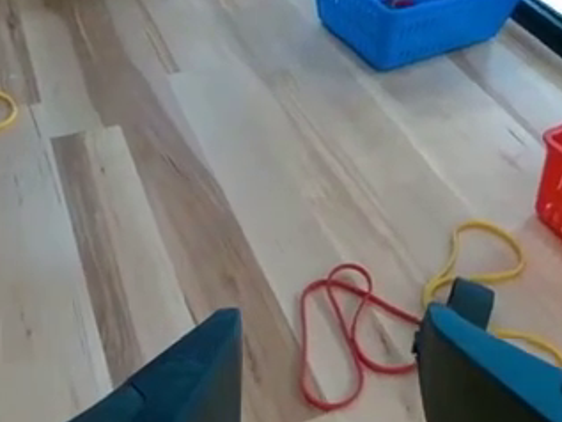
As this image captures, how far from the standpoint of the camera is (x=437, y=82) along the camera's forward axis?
0.444 metres

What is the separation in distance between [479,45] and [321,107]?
17.0 cm

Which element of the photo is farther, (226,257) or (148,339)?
(226,257)

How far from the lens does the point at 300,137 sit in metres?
0.387

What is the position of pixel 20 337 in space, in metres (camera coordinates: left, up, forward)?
(0.123, -0.060, 0.268)

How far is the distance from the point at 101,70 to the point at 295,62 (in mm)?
144

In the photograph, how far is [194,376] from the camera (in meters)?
0.072

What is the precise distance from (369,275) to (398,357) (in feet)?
0.161

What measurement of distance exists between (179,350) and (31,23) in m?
0.456

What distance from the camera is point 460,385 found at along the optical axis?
82mm

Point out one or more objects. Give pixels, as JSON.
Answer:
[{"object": "red band", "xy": [335, 339]}, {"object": "yellow band", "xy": [486, 250]}]

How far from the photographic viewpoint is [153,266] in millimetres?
302

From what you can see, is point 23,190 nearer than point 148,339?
No

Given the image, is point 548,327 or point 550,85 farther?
point 550,85

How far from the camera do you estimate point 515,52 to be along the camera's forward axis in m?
0.483

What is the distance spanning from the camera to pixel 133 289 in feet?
0.957

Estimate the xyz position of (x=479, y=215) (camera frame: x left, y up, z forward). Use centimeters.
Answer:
(-12.0, -0.3, 34.7)

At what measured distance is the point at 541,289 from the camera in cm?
31.0
